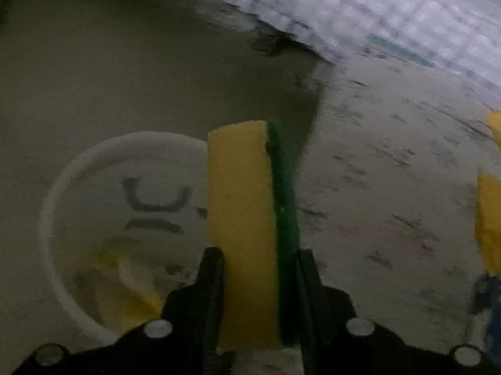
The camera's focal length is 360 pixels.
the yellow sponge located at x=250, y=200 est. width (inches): 1.2
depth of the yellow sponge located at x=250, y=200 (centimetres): 12.7
